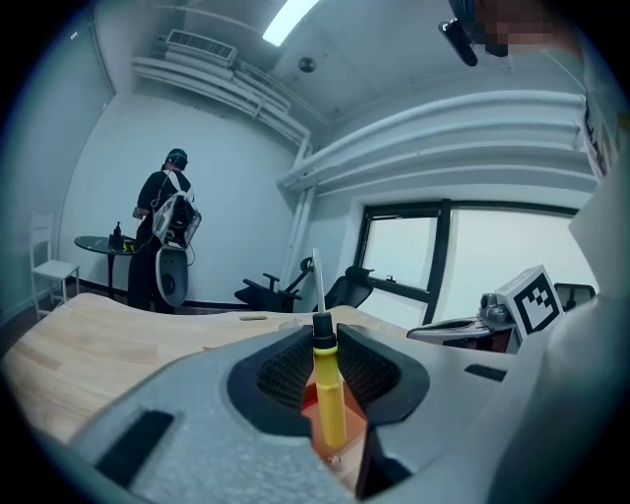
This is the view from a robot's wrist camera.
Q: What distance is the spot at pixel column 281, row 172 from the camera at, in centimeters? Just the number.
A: 213.1
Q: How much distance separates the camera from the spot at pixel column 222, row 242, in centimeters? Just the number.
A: 171.7
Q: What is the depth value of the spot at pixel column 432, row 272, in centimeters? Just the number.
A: 109.7
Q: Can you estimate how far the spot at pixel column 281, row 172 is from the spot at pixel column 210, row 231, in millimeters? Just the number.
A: 1353
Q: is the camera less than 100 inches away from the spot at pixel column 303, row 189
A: yes
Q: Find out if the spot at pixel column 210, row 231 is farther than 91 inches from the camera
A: no
